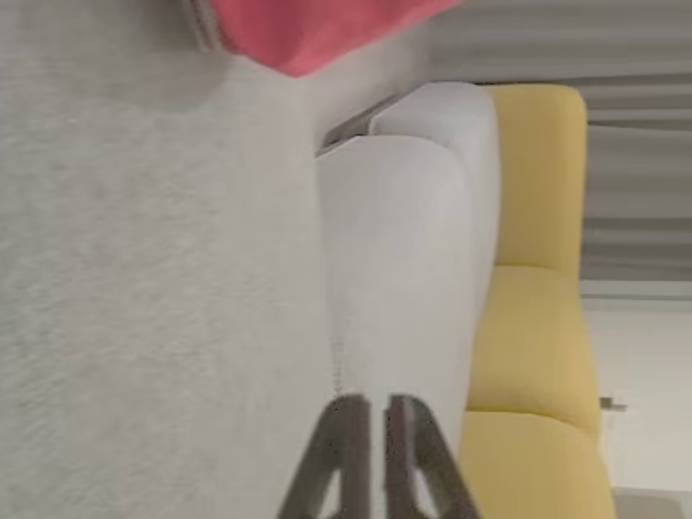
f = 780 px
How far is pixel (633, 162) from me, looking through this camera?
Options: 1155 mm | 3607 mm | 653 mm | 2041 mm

3607 mm

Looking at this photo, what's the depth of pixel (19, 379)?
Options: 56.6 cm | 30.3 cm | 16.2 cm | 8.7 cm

16.2 cm

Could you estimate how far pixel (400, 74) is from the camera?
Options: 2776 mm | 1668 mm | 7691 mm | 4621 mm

2776 mm

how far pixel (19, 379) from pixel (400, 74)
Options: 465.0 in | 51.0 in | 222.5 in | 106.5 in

106.5 in

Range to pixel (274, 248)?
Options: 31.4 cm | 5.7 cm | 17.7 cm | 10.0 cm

31.4 cm

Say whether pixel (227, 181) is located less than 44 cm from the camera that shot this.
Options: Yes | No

Yes

